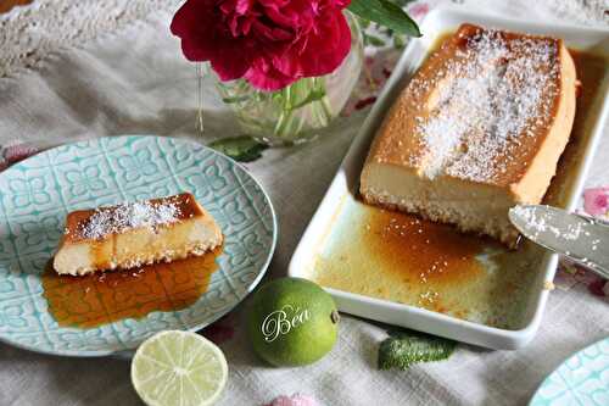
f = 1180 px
Query: What's the distance from my viewpoint to the glass vase in metres? A rough figure will do.
Result: 0.81 m
Query: Which sits in front relative to the camera, the spot at pixel (404,334) or the spot at pixel (350,118)?
Result: The spot at pixel (404,334)
Query: Depth check: which is nearer the camera, the whole green lime at (292,322) or the spot at pixel (604,55)?
Result: The whole green lime at (292,322)
Query: What's the 3D distance the glass vase at (295,100) to the whole green lime at (292,322) in metres? A rough figure will do.
Result: 0.19 m
